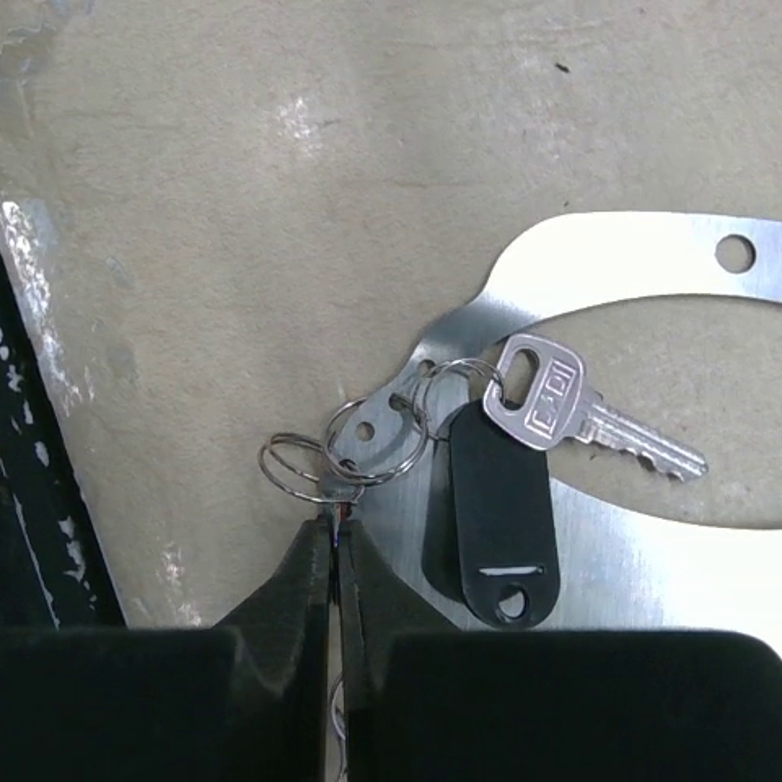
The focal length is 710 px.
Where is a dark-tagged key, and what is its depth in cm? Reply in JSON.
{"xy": [502, 500], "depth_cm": 15.0}
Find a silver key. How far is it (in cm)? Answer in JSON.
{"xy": [564, 411], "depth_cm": 15.4}
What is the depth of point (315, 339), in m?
0.159
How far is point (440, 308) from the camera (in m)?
0.159
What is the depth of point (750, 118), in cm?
16.1
